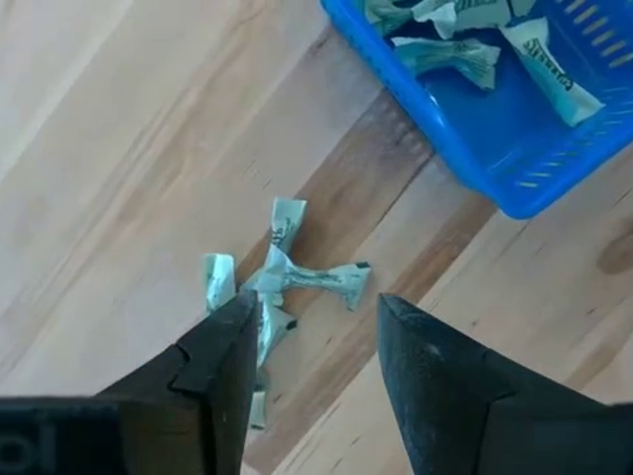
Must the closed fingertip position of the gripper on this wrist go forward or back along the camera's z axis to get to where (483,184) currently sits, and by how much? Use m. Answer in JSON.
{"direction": "forward", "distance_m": 0.068}

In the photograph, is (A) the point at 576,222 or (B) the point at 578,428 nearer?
(B) the point at 578,428

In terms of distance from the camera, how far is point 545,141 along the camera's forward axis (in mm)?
221

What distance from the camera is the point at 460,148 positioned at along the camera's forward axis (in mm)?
177

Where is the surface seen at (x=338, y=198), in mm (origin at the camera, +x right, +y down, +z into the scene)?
(11, -21, 232)

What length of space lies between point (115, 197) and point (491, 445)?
0.221m

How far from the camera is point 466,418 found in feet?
0.230

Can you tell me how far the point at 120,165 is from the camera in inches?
8.97

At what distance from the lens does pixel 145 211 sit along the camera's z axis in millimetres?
229

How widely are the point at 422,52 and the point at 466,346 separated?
171mm

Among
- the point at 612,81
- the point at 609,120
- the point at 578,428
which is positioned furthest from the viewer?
the point at 612,81

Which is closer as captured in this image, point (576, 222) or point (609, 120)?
point (609, 120)

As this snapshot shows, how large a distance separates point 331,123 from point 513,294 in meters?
0.134

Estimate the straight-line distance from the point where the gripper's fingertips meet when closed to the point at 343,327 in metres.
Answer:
0.129

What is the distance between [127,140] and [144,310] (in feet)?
0.311

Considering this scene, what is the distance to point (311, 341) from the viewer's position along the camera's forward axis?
0.235 m

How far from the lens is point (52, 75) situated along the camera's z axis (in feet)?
0.738

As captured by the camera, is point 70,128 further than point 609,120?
Yes

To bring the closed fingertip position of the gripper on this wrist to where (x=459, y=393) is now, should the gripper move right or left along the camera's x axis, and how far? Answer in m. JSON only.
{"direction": "right", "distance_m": 0.022}

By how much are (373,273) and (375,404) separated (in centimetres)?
7.2

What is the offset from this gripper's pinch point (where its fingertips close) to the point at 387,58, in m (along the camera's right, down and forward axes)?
(0.027, -0.092, 0.066)

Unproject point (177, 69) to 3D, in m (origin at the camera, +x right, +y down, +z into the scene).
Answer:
(-0.076, -0.091, 0.227)

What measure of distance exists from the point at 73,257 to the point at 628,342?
0.307m

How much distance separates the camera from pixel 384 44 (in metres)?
0.175

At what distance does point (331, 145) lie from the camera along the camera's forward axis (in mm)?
230

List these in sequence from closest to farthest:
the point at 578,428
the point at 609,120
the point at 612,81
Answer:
the point at 578,428 < the point at 609,120 < the point at 612,81

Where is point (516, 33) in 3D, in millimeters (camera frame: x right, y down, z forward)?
(98, -101, 218)
